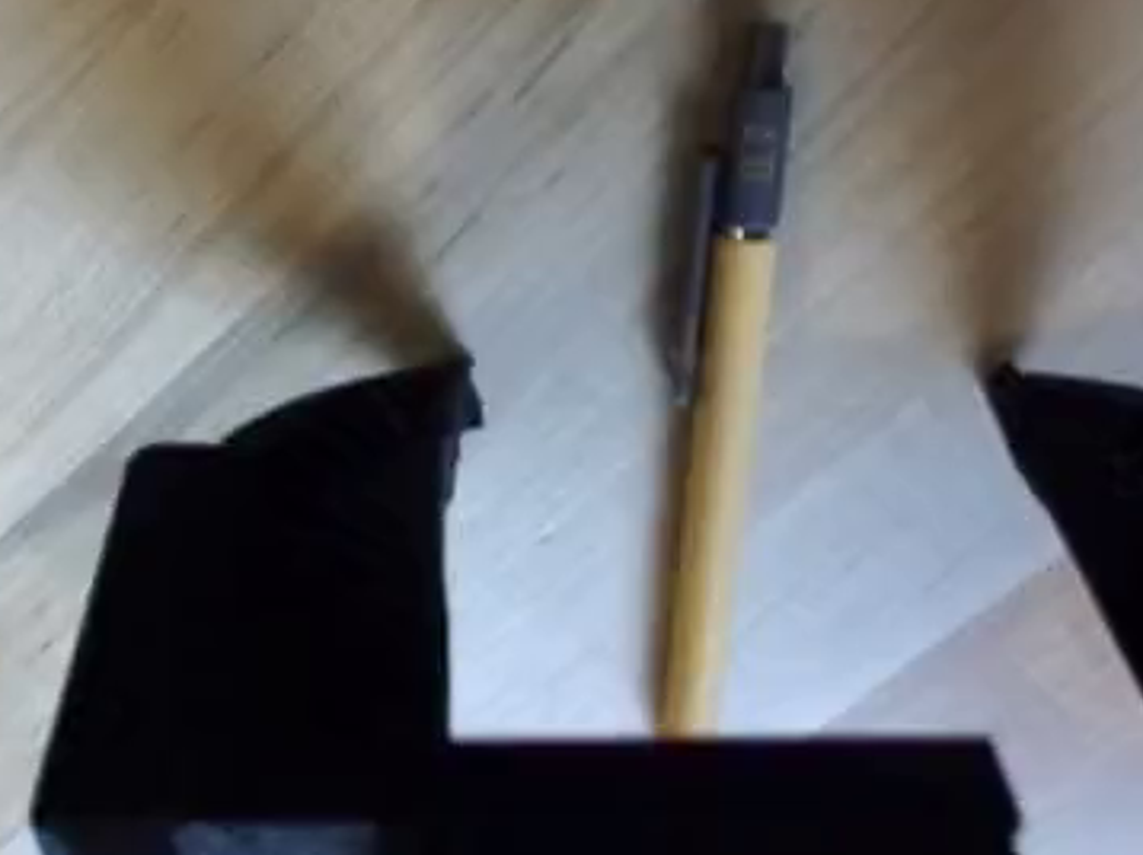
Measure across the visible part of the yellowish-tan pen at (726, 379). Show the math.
Actual size ≈ 1.3 cm
Endpoints: (677, 374), (757, 383)
Size in the image = sqrt((757 - 677)^2 + (383 - 374)^2) = 81 px
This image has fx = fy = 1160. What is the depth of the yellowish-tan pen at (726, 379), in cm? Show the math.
Distance from the camera = focal length * actual size / size in the image = 1160 * 1.3 / 81 = 18.6 cm
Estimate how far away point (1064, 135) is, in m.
0.19
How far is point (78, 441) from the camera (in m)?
0.20
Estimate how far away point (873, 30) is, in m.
0.18
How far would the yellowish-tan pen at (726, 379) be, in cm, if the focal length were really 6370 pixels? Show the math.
Distance from the camera = focal length * actual size / size in the image = 6370 * 1.3 / 81 = 102.2 cm
